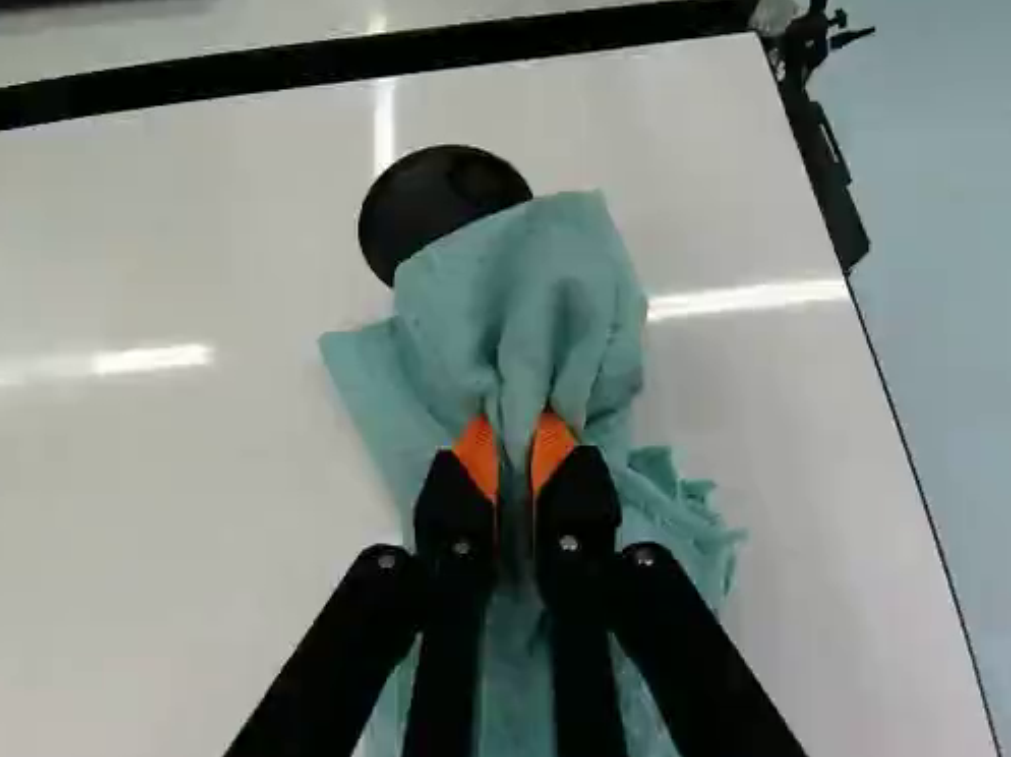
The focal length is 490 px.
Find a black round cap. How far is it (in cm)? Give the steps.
Location: (438, 206)
Edge pixels: (360, 244), (499, 157)
Apparent size = √((499 - 360)² + (244 - 157)²) = 164 px
Physical size ≈ 8.6 cm
Distance = focal length · physical size / apparent size = 490 · 8.6 / 164 = 25.7 cm
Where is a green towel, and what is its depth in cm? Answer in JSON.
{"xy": [523, 302], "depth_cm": 15.7}
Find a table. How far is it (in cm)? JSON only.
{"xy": [108, 513], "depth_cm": 21.0}
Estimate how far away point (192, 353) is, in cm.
23.0
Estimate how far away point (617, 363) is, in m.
0.167
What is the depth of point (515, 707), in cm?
15.3
